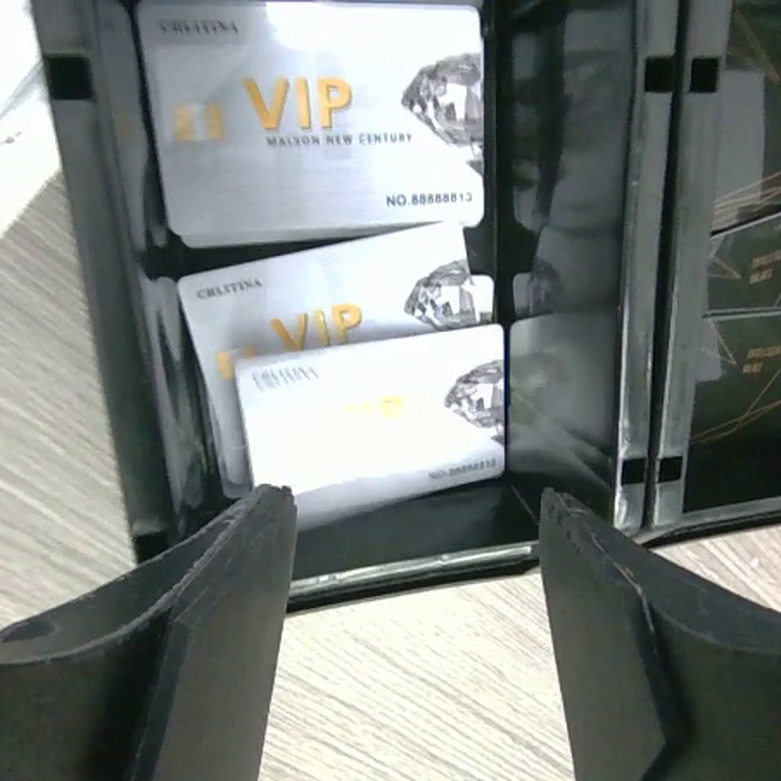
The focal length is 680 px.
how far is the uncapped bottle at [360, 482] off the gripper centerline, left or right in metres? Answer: Not in this picture.
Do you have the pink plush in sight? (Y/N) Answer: N.
distance left right from fingers to the black tray at [391, 557] in metres? Answer: left by 0.008
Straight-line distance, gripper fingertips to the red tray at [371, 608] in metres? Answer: Can't see any red tray.
